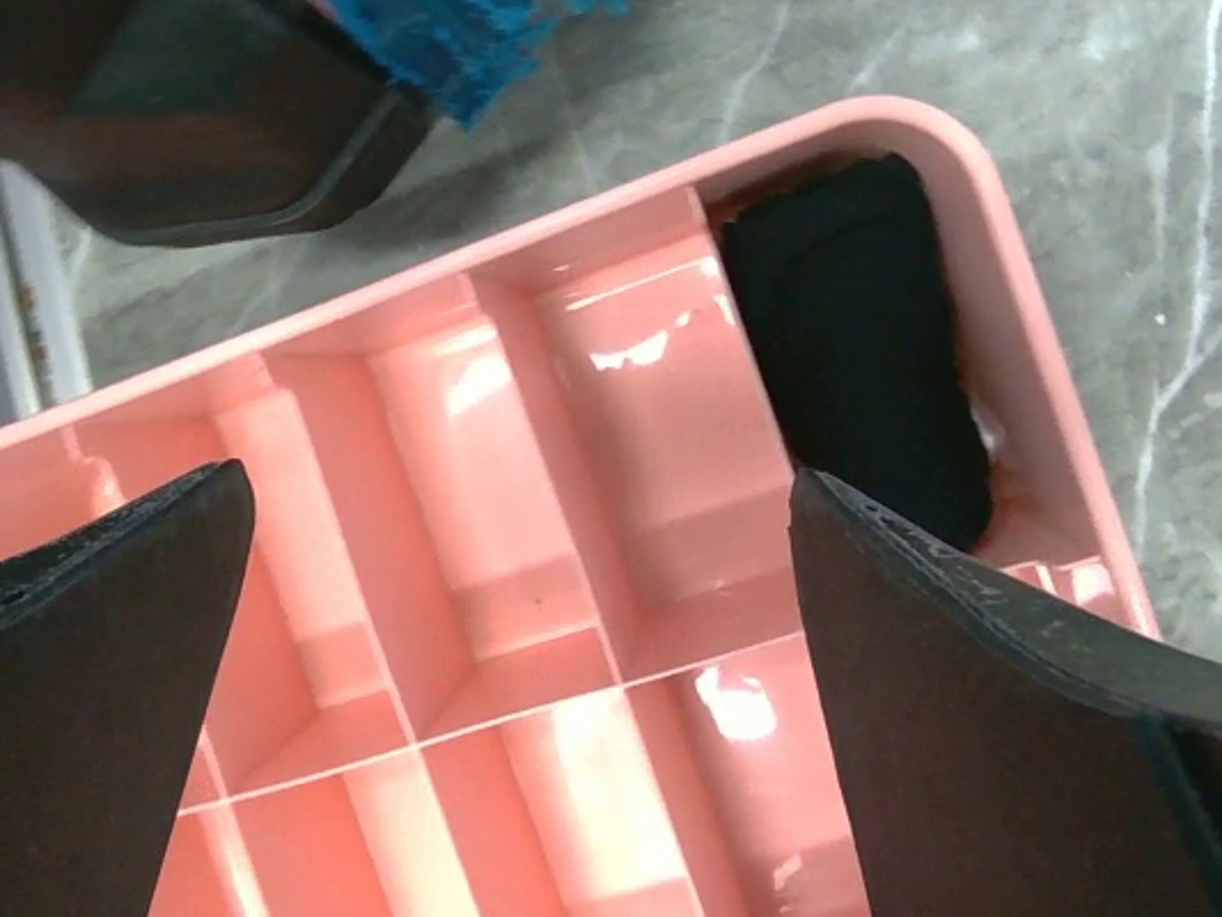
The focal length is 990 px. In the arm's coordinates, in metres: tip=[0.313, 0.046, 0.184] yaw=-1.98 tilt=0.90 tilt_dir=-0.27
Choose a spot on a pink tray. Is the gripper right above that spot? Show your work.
Pink tray: pixel (590, 688)
Going straight down, the gripper lands at: (628, 427)
Gap right in the image ≈ -0.004 m
Gap up in the image ≈ -0.066 m
Image right, in the arm's axes = (cos(yaw), sin(yaw)) = (cos(-1.98), sin(-1.98)) = (-0.398, -0.917)
Image up, in the arm's axes = (-sin(yaw), cos(yaw)) = (0.917, -0.398)
Move = gap right * image right + gap up * image up = -0.004 * (-0.398, -0.917) + (-0.066) * (0.917, -0.398) = (-0.059, 0.030) m
Goal = tip + move = (0.313, 0.046) + (-0.059, 0.030) = (0.254, 0.076) m
Length of the move = sqrt((-0.059)^2 + 0.030^2) = 0.066 m
Lined up (within 0.02 m)? 0.066 >= 0.02, so no
